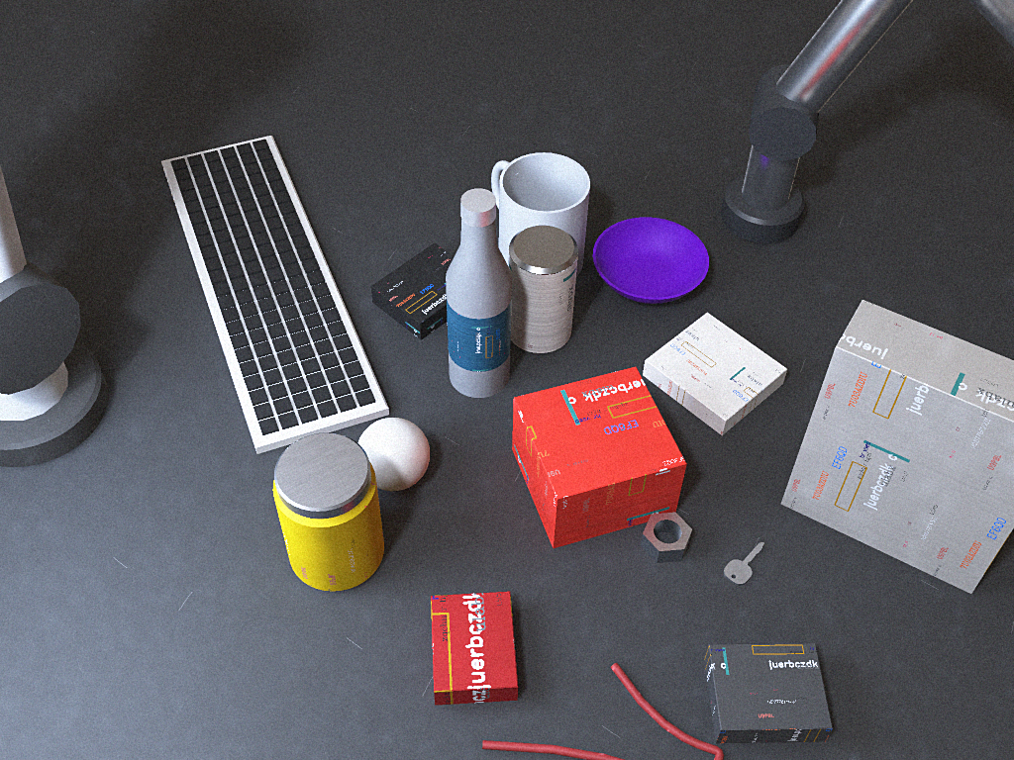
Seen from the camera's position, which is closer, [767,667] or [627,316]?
[767,667]

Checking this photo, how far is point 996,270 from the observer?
4.220ft

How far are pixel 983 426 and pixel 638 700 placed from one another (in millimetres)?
344

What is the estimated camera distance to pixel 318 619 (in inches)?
39.77

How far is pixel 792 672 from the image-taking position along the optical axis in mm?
957

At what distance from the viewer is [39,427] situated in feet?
3.58

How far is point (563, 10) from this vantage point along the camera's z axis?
1583mm

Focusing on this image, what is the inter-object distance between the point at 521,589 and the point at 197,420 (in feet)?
1.18

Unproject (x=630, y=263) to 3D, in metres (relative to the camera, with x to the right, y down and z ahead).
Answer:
(0.132, -0.125, 1.279)

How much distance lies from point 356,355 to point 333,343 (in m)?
0.03

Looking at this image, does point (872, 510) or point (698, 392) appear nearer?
point (872, 510)

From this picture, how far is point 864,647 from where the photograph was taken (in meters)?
1.00

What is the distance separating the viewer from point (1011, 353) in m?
1.21

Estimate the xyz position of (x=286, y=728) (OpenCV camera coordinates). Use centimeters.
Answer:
(-17.6, 27.8, 94.9)

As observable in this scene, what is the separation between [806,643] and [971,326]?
44.6 centimetres

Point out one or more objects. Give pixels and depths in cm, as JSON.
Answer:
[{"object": "ball", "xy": [396, 452], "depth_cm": 104.7}, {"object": "bowl", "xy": [651, 259], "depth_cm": 128.3}]

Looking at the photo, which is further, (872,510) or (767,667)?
(872,510)

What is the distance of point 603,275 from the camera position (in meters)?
1.23
